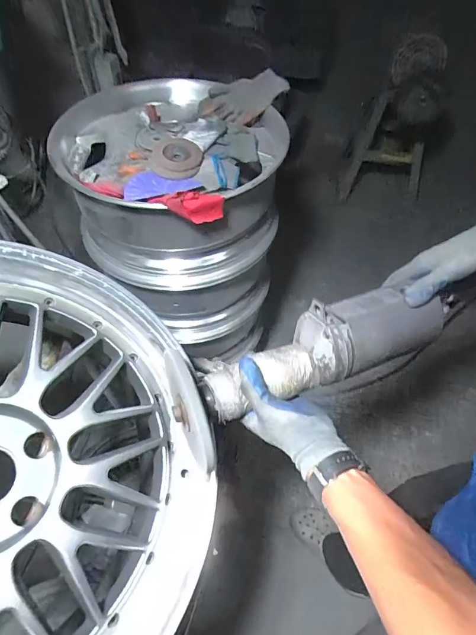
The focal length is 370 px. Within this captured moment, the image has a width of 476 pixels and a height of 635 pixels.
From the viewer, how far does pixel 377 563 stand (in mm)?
308

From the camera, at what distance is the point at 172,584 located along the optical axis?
43.5 centimetres

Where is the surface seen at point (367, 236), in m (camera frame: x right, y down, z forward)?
(0.632, -0.395, 1.824)

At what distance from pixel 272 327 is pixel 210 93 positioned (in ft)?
3.112

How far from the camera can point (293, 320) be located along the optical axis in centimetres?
162.1

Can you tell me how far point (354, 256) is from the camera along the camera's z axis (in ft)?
5.799

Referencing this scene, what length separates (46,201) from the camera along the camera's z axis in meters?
0.926

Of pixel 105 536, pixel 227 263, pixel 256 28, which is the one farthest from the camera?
pixel 256 28

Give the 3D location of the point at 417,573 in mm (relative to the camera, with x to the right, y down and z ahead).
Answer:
(140, 199, 291)

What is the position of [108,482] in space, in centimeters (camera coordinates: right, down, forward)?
(-15.0, 19.1, 43.1)

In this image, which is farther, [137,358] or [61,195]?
[61,195]

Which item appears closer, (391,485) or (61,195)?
(61,195)

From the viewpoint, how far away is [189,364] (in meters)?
0.520

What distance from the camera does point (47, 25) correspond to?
90.0cm

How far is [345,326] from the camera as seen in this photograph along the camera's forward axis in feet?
1.526

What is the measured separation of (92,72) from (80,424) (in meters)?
0.946

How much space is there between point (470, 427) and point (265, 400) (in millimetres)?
1250

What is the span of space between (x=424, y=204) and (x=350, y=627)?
1737 millimetres

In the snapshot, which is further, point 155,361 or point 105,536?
point 155,361

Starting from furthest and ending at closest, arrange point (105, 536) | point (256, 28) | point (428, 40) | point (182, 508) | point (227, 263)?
point (256, 28)
point (428, 40)
point (227, 263)
point (182, 508)
point (105, 536)

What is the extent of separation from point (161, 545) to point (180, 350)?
24.3 cm

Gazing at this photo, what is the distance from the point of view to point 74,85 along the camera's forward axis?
40.77 inches

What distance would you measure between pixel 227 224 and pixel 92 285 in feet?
1.085
